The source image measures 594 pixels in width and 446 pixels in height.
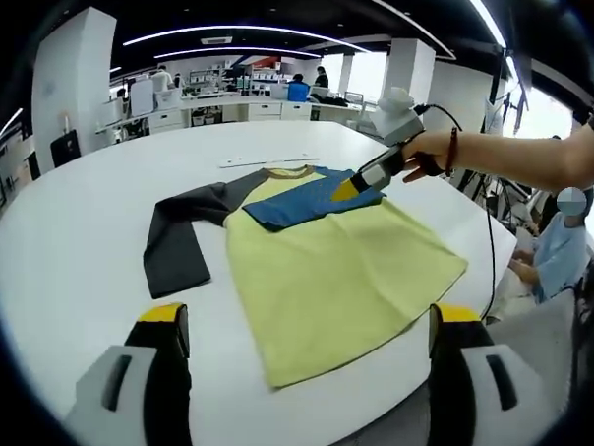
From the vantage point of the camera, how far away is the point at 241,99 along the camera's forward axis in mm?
2231

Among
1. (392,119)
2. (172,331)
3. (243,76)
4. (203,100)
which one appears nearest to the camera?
(172,331)

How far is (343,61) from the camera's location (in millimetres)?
5118

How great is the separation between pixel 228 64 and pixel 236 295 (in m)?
7.34

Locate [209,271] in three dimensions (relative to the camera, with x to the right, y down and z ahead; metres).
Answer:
(-0.113, 0.062, 0.247)

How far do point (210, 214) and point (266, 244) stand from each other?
11.6cm

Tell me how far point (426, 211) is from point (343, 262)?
0.29m

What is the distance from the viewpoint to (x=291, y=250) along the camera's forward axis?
29.0 centimetres

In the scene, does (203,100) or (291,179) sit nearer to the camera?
(291,179)

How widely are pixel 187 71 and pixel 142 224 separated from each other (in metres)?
7.17

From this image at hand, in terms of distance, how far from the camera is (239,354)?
0.554 feet

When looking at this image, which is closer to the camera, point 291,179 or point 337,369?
point 337,369

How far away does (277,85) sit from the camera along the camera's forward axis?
252.3 cm

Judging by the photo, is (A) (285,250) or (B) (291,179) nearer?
(A) (285,250)

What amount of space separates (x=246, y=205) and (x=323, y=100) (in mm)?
2781

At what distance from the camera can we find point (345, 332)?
7.77 inches

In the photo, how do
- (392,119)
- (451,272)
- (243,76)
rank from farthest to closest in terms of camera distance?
(243,76) → (451,272) → (392,119)

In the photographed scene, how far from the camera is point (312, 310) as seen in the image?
0.714 feet

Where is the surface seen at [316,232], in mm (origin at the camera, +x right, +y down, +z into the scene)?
(30, 15, 325)

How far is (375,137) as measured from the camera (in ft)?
8.34

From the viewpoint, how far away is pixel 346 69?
5.19 meters

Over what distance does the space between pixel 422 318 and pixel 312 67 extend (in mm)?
7461

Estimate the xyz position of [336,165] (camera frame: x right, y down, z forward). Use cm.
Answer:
(11.2, -16.2, 56.7)
